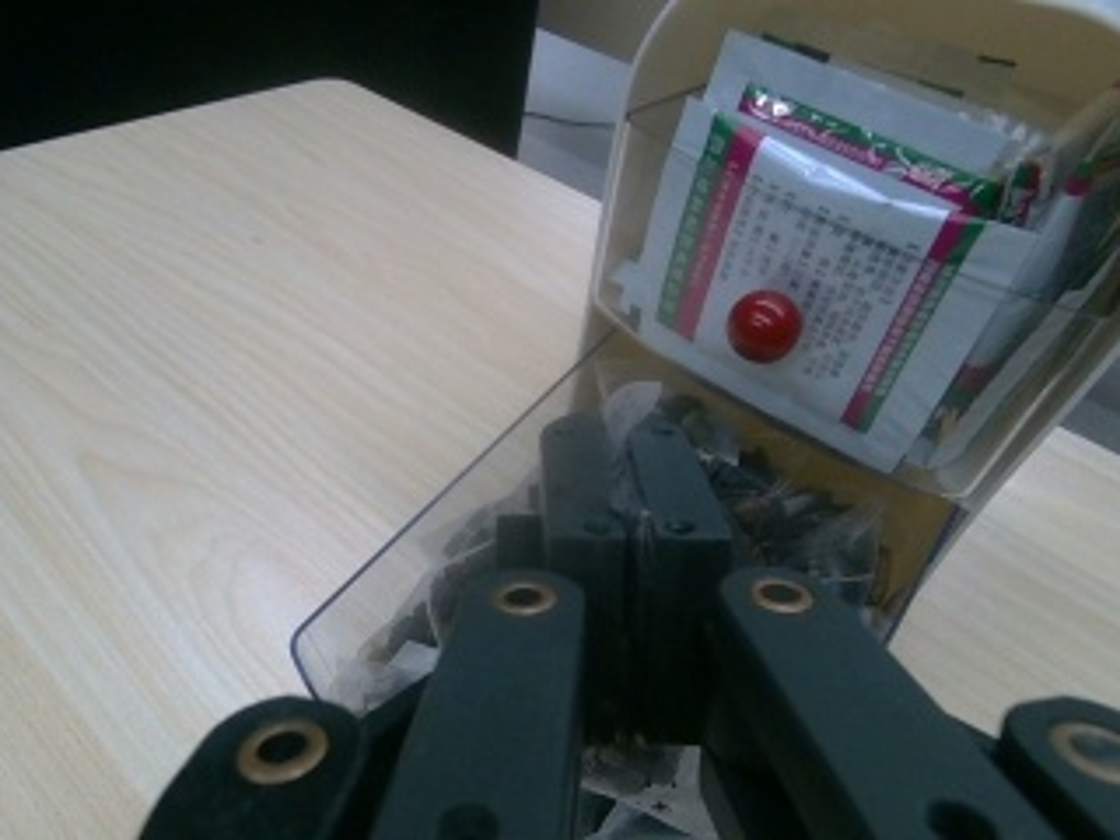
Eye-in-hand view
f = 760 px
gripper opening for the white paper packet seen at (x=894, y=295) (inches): 3.2
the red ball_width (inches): 0.7
